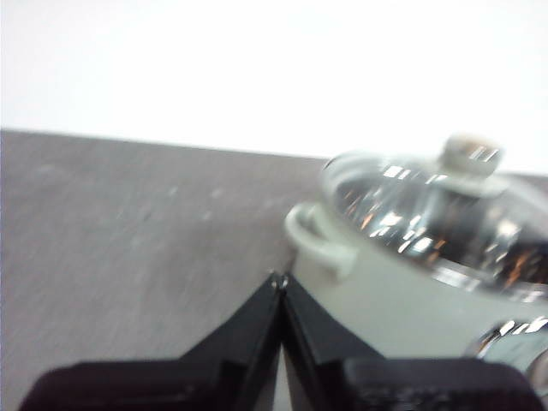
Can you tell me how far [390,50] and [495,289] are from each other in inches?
24.79

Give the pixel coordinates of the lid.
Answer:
(445, 215)

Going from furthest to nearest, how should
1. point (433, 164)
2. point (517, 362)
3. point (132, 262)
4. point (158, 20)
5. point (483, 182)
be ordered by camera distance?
point (158, 20) → point (132, 262) → point (433, 164) → point (483, 182) → point (517, 362)

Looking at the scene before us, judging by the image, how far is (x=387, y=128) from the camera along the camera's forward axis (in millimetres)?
847

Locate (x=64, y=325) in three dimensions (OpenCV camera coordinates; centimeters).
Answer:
(-18.6, 10.3, 33.7)

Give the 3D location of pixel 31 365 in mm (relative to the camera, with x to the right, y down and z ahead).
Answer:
(-191, 122, 299)

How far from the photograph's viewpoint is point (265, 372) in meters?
0.099

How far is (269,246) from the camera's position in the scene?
1.641 ft

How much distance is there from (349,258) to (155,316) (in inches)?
7.69

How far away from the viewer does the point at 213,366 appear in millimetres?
56

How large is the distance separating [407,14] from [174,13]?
42.4 cm

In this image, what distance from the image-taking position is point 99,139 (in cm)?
72.6

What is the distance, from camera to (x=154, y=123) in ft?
2.445

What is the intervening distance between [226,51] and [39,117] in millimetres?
354

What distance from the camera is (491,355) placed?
0.847ft

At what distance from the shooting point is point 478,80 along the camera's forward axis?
82.5 centimetres

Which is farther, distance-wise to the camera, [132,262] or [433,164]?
[132,262]

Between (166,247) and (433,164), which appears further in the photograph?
(166,247)
